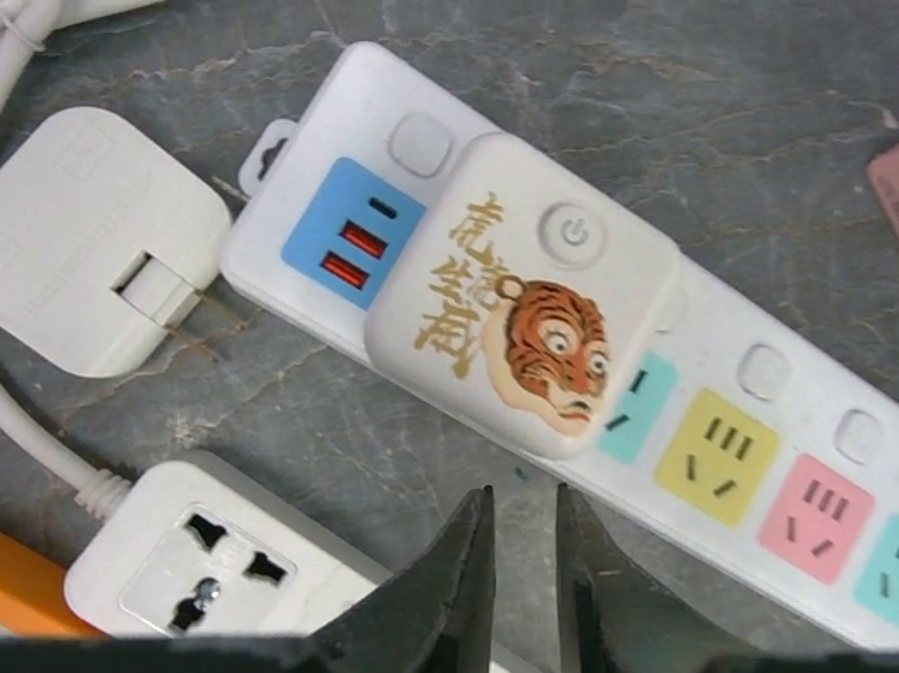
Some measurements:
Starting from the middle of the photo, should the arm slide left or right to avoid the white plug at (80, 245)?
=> Right.
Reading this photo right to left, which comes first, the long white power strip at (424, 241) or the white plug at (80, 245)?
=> The long white power strip.
